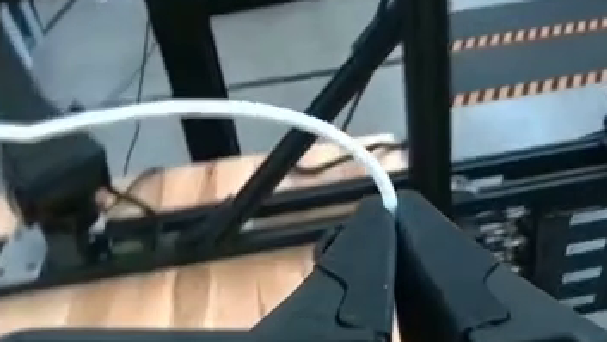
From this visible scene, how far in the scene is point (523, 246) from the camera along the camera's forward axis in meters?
0.626

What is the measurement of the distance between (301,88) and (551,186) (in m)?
1.962

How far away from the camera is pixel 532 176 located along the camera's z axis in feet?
2.051

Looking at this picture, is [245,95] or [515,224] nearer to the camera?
[515,224]

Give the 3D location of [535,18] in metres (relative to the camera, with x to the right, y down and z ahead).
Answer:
(1.215, -0.800, 2.775)

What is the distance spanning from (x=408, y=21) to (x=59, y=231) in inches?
15.27

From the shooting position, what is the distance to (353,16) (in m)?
3.134

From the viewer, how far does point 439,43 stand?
0.465m

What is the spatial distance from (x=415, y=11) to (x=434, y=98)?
0.086 metres

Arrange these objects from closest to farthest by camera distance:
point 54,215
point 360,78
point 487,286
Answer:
point 487,286 → point 360,78 → point 54,215

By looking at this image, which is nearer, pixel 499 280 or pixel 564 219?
pixel 499 280

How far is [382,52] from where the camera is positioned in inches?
18.72

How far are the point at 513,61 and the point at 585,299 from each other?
1961 mm

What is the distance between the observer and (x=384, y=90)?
2432 mm

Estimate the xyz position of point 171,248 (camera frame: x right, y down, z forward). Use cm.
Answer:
(-13.3, 7.7, 58.7)

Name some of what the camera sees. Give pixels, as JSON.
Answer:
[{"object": "cord", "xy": [133, 114]}]

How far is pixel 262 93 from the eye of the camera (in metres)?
2.499

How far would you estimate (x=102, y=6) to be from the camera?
150.96 inches
